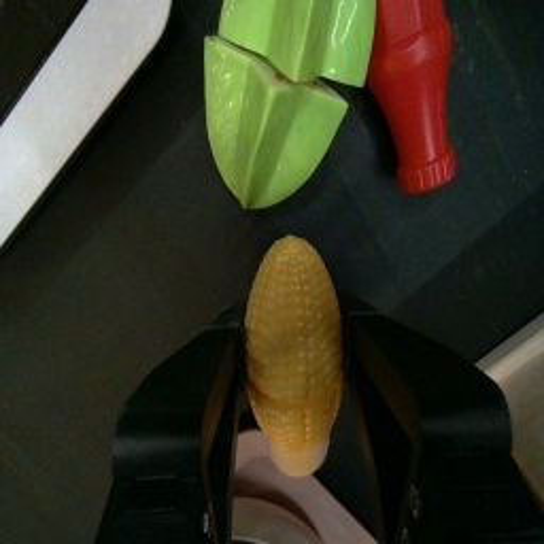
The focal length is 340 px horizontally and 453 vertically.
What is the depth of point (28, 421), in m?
0.187
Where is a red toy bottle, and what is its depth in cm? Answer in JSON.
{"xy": [417, 88], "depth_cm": 11.7}
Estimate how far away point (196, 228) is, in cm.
15.6
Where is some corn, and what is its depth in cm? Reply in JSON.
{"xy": [294, 300], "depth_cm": 11.5}
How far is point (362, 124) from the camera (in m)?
0.143
